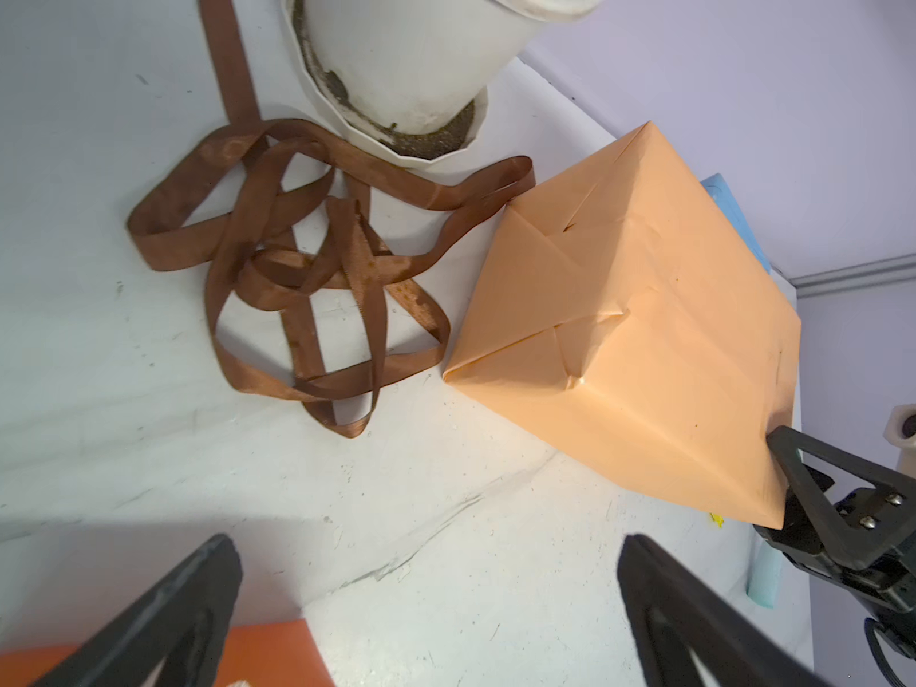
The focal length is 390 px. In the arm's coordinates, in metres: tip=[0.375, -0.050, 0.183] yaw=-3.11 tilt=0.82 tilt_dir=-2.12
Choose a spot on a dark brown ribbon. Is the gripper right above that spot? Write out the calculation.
Dark brown ribbon: pixel (273, 275)
Where the gripper would land: (297, 475)
Gap right in the image ≈ -0.022 m
Gap up in the image ≈ 0.113 m
Image right, in the arm's axes = (cos(yaw), sin(yaw)) = (cos(-3.11), sin(-3.11)) = (-1.000, -0.032)
Image up, in the arm's axes = (-sin(yaw), cos(yaw)) = (0.032, -1.000)
Move = gap right × image right + gap up × image up = -0.022 × (-1.000, -0.032) + 0.113 × (0.032, -1.000) = (0.026, -0.112) m
Target = tip + move = (0.375, -0.050) + (0.026, -0.112) = (0.401, -0.162) m
Length of the move = √(0.026² + (-0.112)²) = 0.115 m
Lined up (within 0.02 m)? 0.115 ≥ 0.02, so no
